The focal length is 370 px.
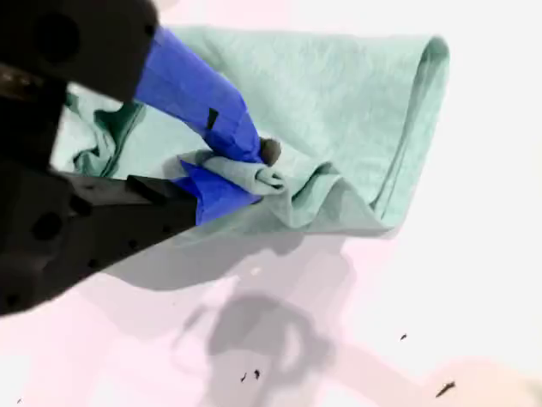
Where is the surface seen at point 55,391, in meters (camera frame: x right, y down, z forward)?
(-0.123, 0.118, 0.227)

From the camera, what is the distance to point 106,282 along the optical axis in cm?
21.0

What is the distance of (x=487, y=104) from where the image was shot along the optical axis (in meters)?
0.112

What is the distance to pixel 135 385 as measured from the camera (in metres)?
0.189

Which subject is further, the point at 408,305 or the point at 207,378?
the point at 207,378

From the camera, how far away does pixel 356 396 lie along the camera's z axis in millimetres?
126

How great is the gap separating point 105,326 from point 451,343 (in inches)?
6.79

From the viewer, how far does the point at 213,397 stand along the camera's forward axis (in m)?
0.161

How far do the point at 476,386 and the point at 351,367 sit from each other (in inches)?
1.51

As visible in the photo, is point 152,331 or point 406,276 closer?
point 406,276

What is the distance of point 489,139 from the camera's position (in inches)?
4.36

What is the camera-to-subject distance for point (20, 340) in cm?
25.2

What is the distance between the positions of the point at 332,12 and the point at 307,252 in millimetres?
105

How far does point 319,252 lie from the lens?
0.140m

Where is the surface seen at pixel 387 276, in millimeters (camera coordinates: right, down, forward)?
(40, 27, 125)

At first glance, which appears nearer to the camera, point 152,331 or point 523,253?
point 523,253

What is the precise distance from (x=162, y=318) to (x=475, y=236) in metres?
0.144

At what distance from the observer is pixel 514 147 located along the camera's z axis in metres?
0.107

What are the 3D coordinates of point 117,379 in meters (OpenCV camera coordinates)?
(-0.077, 0.097, 0.197)

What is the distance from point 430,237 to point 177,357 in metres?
0.128
